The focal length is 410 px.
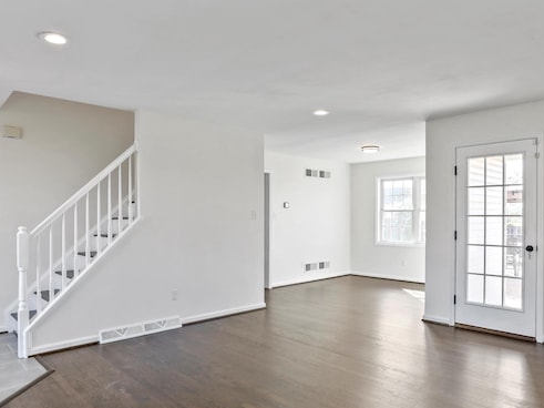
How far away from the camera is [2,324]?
463 cm

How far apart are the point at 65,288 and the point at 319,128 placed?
3679 mm

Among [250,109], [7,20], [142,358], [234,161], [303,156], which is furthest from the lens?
[303,156]

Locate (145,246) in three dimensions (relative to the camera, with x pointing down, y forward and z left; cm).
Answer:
(50, 474, 148)

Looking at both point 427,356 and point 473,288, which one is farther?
point 473,288

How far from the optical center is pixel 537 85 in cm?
380

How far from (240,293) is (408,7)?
4.27 metres

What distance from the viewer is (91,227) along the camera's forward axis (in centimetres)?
545

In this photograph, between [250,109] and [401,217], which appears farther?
[401,217]

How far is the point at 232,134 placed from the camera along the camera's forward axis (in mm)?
5670

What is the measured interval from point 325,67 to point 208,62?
939 millimetres

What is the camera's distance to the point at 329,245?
871 centimetres

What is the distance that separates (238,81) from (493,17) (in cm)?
206

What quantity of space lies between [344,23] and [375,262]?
685 cm

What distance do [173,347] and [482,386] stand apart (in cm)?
285

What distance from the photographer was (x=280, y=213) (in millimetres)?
7713

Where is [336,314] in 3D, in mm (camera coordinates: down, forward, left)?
(1518, 5514, -883)

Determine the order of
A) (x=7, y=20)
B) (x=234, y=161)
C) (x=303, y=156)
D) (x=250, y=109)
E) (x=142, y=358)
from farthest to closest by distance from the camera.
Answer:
(x=303, y=156) → (x=234, y=161) → (x=250, y=109) → (x=142, y=358) → (x=7, y=20)

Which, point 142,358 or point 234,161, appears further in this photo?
point 234,161

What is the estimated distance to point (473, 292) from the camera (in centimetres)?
473

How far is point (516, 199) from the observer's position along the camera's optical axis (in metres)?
4.46

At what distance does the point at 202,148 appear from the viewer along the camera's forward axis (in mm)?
5330

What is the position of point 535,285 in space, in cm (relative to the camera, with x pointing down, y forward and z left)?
(87, 427, -281)
